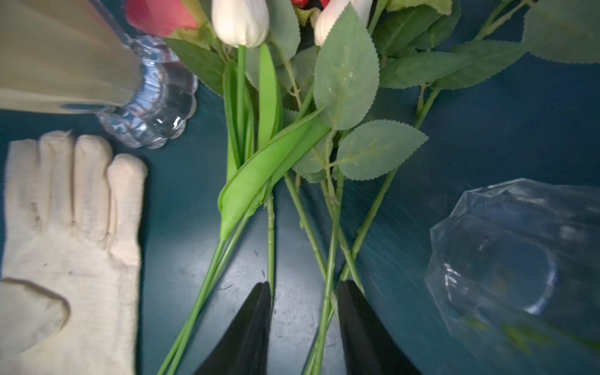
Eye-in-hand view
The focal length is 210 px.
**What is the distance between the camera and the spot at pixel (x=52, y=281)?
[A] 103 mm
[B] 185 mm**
B

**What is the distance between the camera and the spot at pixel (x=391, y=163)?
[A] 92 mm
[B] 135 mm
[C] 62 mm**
B

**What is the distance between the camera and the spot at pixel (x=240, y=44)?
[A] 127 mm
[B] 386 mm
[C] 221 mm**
A

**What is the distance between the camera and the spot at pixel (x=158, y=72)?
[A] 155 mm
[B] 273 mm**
A

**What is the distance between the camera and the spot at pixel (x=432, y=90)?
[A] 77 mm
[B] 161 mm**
B

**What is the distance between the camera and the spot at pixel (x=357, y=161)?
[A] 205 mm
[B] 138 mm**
B

